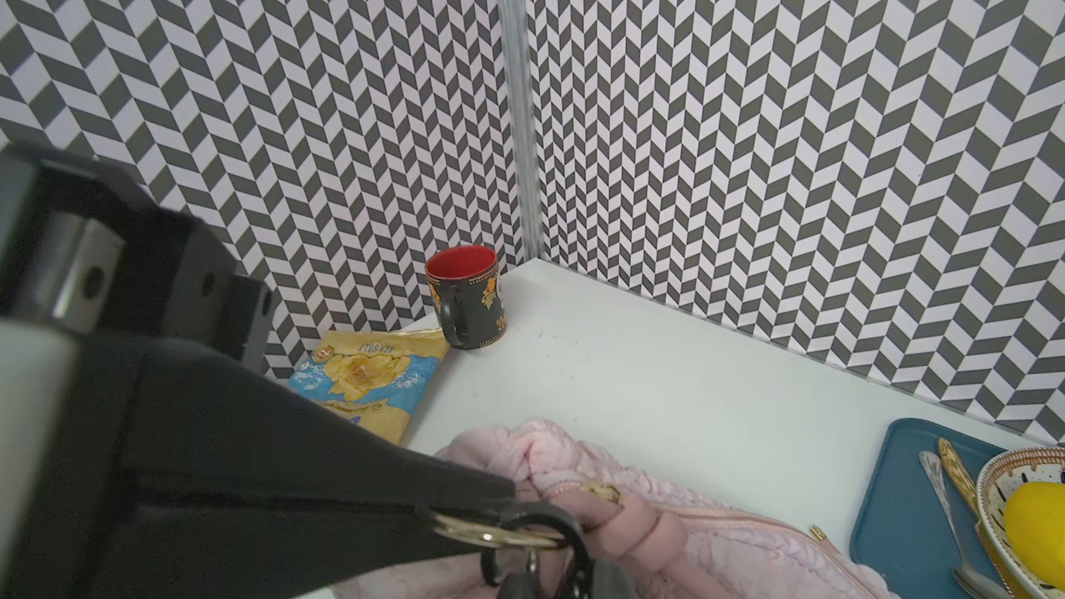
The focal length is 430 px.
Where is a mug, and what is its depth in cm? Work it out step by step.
Location: (467, 299)
Edge pixels: (434, 301), (499, 293)
Apparent size = √((499 − 434)² + (301 − 293)²) = 65 px
Physical size ≈ 8.9 cm
Distance from the camera = focal length × physical size / apparent size = 430 × 8.9 / 65 = 58.9 cm
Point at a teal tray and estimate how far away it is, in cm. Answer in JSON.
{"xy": [902, 536], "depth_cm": 36.8}
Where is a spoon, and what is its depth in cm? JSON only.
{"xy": [984, 590], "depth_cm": 31.9}
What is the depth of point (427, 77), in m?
0.620
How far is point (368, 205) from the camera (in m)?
0.616
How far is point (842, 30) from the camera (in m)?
0.409
